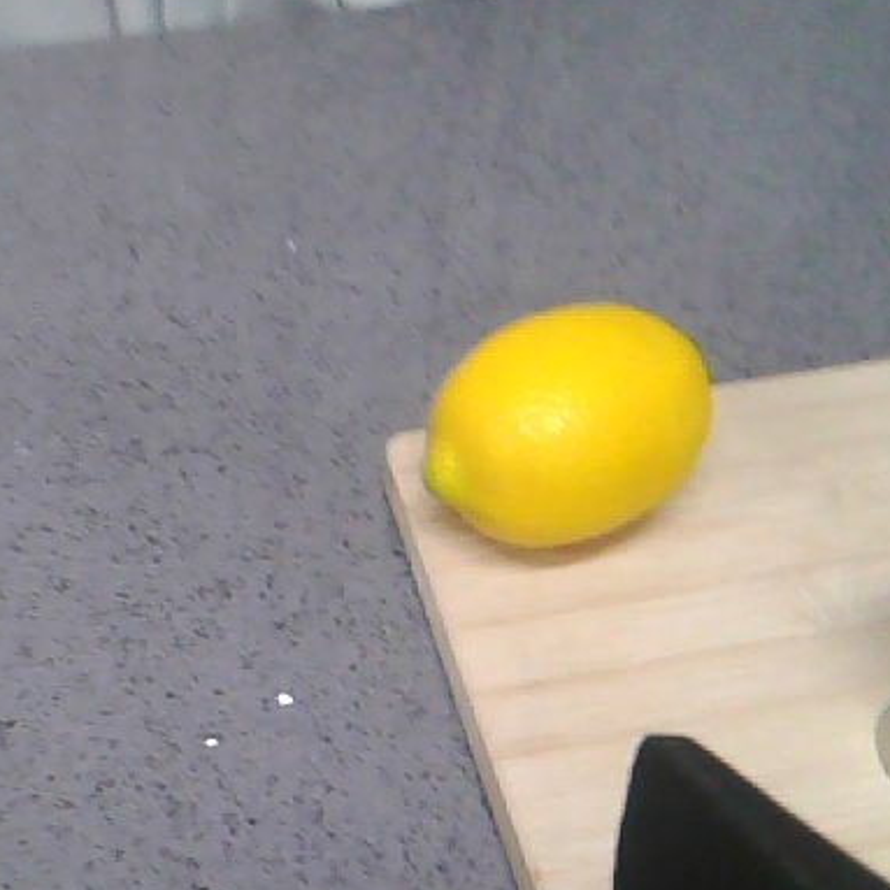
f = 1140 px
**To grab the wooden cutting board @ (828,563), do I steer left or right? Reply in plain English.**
Aligning the TCP with the wooden cutting board @ (828,563) requires a shift to the right.

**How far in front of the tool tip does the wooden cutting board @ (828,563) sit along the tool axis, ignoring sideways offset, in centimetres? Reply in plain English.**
Ignoring sideways offset, the wooden cutting board @ (828,563) is ahead of the fingertips along the tool axis by 20.5 centimetres.

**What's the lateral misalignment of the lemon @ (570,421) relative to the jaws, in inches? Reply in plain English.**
The side offset from the fingertips to the lemon @ (570,421) works out to 3.1 inches to the right.

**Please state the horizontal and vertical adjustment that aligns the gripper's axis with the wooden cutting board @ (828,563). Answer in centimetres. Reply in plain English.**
To line the gripper up with the wooden cutting board @ (828,563) in its own frame, it should move 16.3 centimetres to the right and 6.8 centimetres down.

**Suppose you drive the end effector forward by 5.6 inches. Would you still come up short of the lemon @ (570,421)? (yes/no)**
yes

